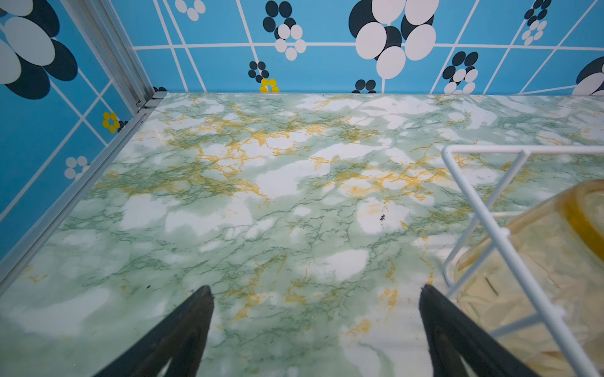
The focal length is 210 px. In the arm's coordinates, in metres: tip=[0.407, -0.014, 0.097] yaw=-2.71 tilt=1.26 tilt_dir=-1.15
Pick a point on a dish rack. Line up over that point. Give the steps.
Dish rack: at (550, 313)
Going straight down, the gripper lands at: (310, 338)
Offset right in the image ≈ 0.073 m
Offset up in the image ≈ -0.014 m, after correcting for the viewing angle (in raw pixels, the point is above the landing spot)
Image right, in the arm's axes = (cos(yaw), sin(yaw)) = (cos(-2.71), sin(-2.71)) = (-0.908, -0.418)
Image up, in the arm's axes = (-sin(yaw), cos(yaw)) = (0.418, -0.908)
Move = offset right · image right + offset up · image up = 0.073 · (-0.908, -0.418) + (-0.014) · (0.418, -0.908) = (-0.072, -0.018) m
Target = tip + move = (0.407, -0.014) + (-0.072, -0.018) = (0.335, -0.032) m
Distance to move = √((-0.072)² + (-0.018)²) = 0.074 m
Lined up to begin with (within 0.02 m)? 0.074 ≥ 0.02, so no
